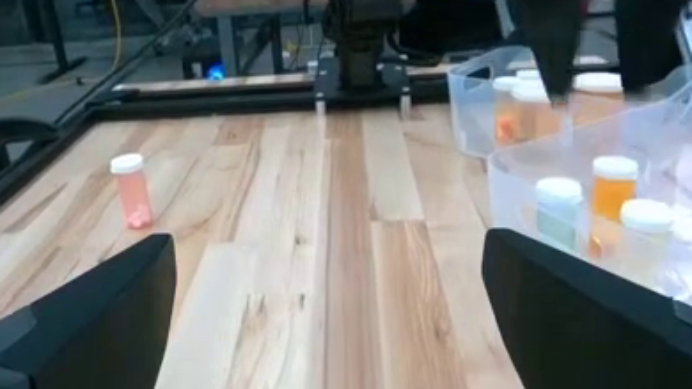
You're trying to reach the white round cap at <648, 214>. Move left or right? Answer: Right, as far as I can tell.
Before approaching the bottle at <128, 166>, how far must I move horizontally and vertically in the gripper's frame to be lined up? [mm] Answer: It's 132 mm to the left and 116 mm down.
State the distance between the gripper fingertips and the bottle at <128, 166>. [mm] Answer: 393 mm from the fingertips.
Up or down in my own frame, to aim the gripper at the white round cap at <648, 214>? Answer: It's down.
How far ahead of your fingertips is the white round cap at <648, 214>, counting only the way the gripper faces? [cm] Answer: About 20 cm.
